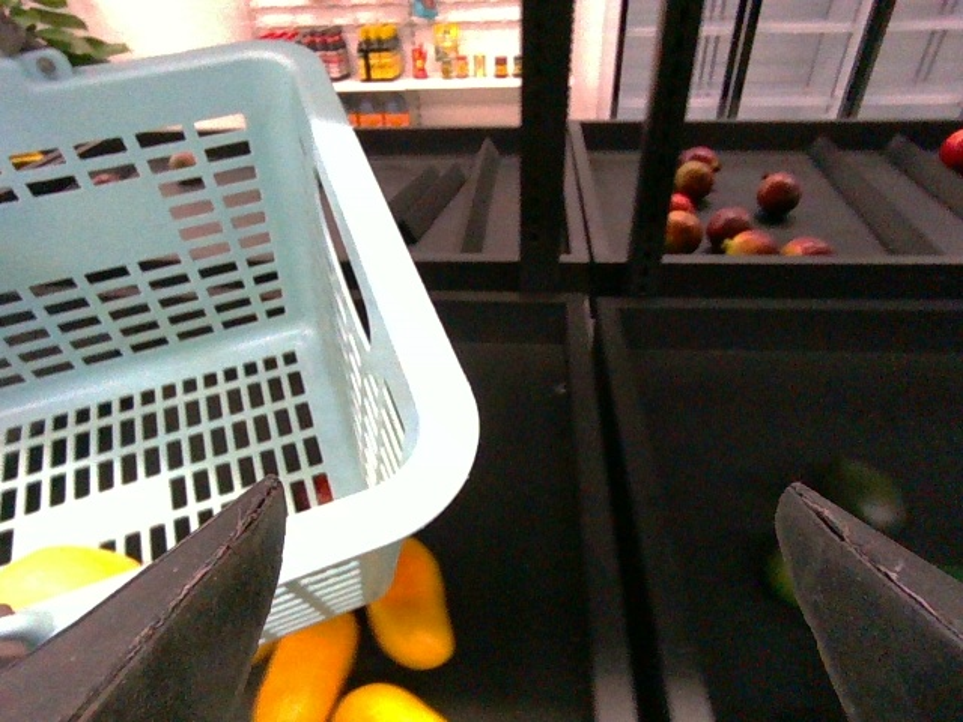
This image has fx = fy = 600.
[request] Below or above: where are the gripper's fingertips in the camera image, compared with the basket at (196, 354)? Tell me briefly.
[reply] The gripper's fingertips appear below the basket at (196, 354) in the camera image.
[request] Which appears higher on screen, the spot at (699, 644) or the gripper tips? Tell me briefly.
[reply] The gripper tips are higher in the picture.
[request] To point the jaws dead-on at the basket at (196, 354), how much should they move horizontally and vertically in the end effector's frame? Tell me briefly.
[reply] Go 21.0 cm to the left and 13.2 cm down.
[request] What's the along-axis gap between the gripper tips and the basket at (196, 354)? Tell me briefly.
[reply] The basket at (196, 354) is 29.2 cm ahead.
